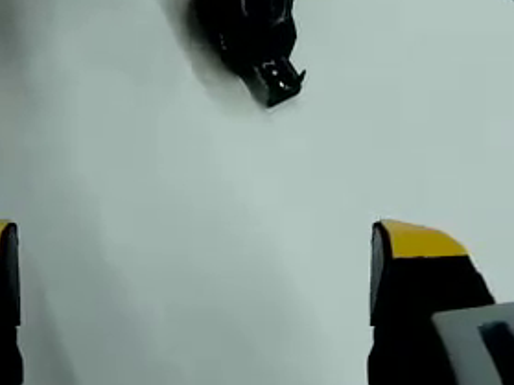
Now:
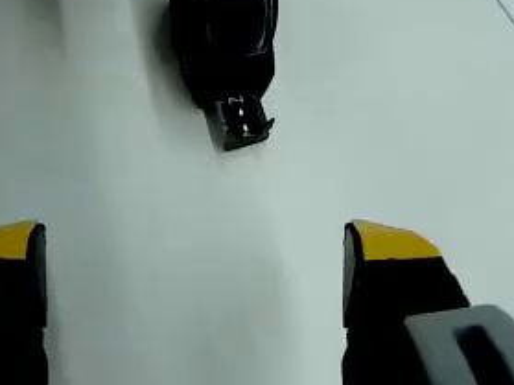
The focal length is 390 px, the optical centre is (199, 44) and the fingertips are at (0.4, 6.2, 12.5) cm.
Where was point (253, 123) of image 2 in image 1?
[287, 79]
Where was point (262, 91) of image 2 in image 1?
[288, 52]
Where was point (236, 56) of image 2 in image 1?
[262, 28]
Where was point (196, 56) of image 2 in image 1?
[233, 30]
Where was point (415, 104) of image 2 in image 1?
[412, 49]
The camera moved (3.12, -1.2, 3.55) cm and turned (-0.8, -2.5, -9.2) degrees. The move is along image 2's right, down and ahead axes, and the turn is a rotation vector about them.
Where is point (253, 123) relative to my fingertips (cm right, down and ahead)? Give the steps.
Same point in image 1: (287, 79)
Lens distortion: small
Corrected for the turn = (287, 79) rotated by (0.8, 2.5, 9.2) degrees = (298, 89)
Disparity in x = 298 - 253 = 45 px
Pixels from centre = 298 - 199 = 99 px
Depth = (focal length · move right - pixels from centre · move ahead) / disparity = (390 · 3.12 - 99 · 3.55) / 45 = (1216.8 - 351.45) / 45 = 865.35 / 45 = 19.2 cm
Right of the camera = (x - centre x) · depth / focal length = (253 - 199) · 19.2 / 390 = 2.7 cm
Down from the camera = (y - centre y) · depth / focal length = (123 - 44) · 19.2 / 390 = 3.9 cm
Offset = (right, down, depth) - fingertips = (2.7, 3.9, 19.2) - (0.4, 6.2, 12.5) = (2.3, -2.3, 6.7) cm
Between the fingers? no
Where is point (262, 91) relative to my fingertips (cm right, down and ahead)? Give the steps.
Same point in image 1: (288, 52)
Lens distortion: small
Corrected for the turn = (288, 52) rotated by (0.8, 2.5, 9.2) degrees = (304, 62)
Disparity in x = 304 - 262 = 42 px
Pixels from centre = 304 - 199 = 105 px
Depth = (focal length · move right - pixels from centre · move ahead) / disparity = (390 · 3.12 - 105 · 3.55) / 42 = (1216.8 - 372.75) / 42 = 844.05 / 42 = 20.1 cm
Right of the camera = (x - centre x) · depth / focal length = (262 - 199) · 20.1 / 390 = 3.2 cm
Down from the camera = (y - centre y) · depth / focal length = (91 - 44) · 20.1 / 390 = 2.4 cm
Offset = (right, down, depth) - fingertips = (3.2, 2.4, 20.1) - (0.4, 6.2, 12.5) = (2.8, -3.8, 7.6) cm
Between the fingers? no
